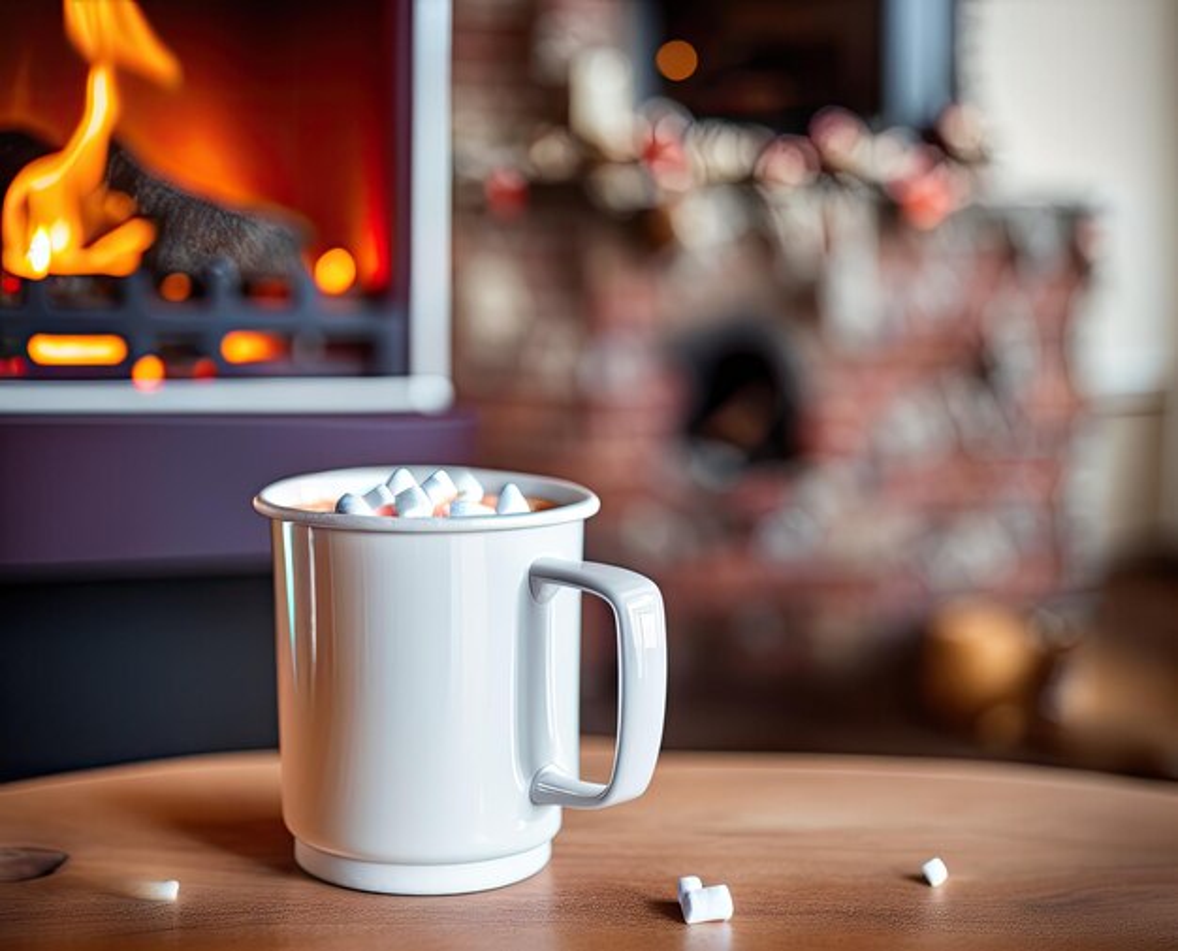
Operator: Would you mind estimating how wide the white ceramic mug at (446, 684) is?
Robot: about 113 millimetres
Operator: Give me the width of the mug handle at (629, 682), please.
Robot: about 40 millimetres
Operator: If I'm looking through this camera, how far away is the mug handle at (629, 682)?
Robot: about 624 millimetres
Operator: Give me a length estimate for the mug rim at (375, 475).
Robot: about 96 millimetres
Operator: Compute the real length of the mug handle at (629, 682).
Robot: about 61 millimetres
